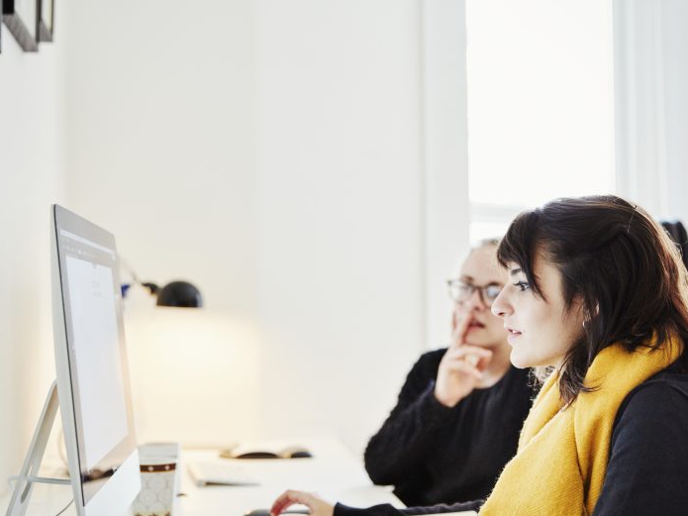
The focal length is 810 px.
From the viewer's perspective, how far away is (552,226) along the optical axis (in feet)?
3.75

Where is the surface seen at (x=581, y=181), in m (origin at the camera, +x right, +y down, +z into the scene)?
(0.90, -0.29, 3.06)

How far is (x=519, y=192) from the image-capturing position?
2.95m

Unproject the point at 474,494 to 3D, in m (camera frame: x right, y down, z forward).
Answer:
(0.28, 0.50, 1.72)

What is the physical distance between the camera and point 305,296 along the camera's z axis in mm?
2509

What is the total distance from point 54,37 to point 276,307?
3.26 feet

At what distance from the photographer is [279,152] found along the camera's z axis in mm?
2507

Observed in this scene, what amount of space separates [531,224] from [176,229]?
1.45 meters

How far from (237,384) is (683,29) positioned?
6.94 feet

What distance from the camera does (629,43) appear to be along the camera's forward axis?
3.11 meters

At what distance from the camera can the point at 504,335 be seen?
1.88 meters

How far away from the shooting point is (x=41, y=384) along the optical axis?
1.85 meters

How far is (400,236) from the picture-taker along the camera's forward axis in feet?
8.63

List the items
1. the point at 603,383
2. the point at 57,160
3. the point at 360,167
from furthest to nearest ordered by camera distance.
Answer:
1. the point at 360,167
2. the point at 57,160
3. the point at 603,383

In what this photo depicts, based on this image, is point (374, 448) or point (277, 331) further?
point (277, 331)

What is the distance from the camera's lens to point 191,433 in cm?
237

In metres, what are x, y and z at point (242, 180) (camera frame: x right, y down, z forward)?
(-0.31, -0.23, 2.45)

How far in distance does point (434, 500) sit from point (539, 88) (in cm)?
178

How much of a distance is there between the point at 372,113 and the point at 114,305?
1495 millimetres

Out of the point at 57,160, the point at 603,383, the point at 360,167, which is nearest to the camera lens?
the point at 603,383

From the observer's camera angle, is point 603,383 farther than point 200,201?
No

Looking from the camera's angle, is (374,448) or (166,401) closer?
(374,448)

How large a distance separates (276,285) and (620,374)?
154 centimetres
